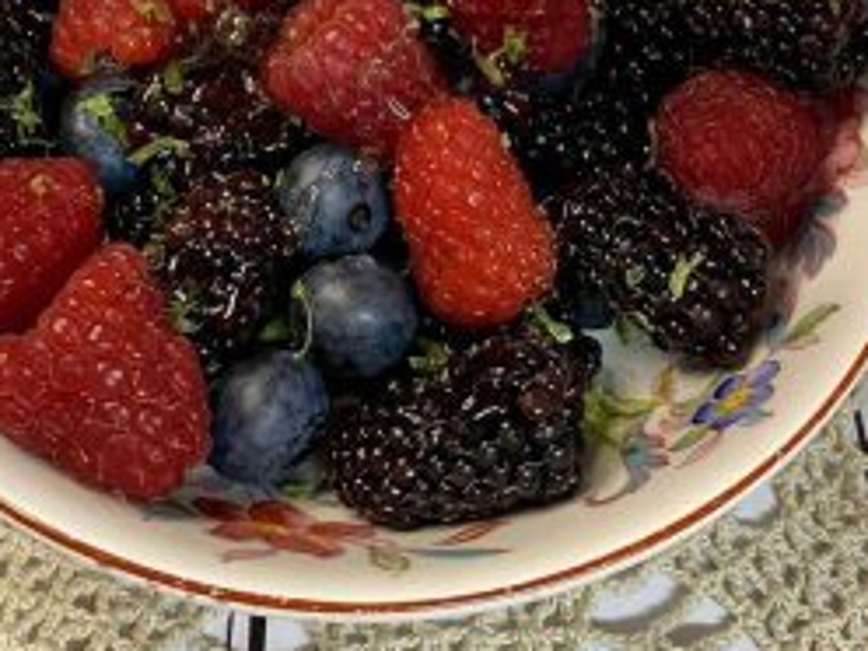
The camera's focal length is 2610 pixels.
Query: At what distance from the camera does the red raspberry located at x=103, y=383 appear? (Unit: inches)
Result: Maybe 12.1 in.
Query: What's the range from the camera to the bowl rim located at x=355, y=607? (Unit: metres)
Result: Looks like 0.292 m.
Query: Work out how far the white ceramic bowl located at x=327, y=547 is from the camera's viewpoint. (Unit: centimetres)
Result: Estimated at 30.5 cm.
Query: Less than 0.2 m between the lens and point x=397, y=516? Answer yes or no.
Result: No.
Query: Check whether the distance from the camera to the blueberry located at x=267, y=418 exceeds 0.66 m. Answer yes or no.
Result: No.
